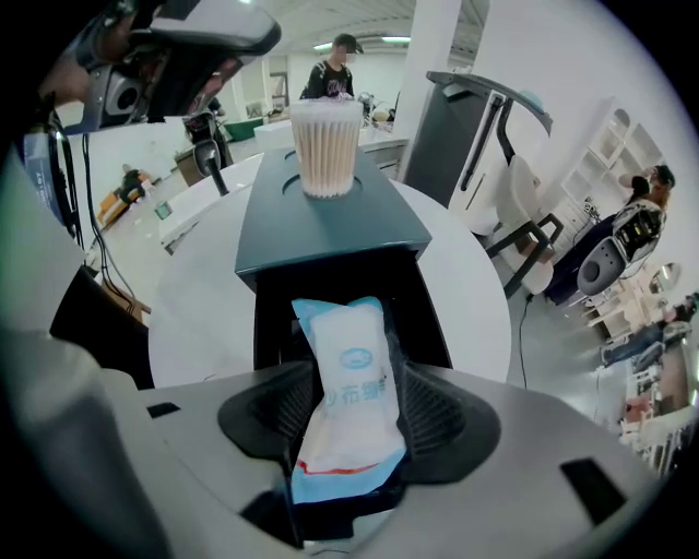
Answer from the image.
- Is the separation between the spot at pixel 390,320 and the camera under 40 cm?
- yes
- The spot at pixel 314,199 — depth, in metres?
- 0.146 m
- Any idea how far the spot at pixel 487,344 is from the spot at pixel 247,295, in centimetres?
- 29.5 cm
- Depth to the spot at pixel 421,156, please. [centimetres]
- 86.4 cm
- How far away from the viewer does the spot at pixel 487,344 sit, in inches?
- 6.5 in
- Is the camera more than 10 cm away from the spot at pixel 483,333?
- yes
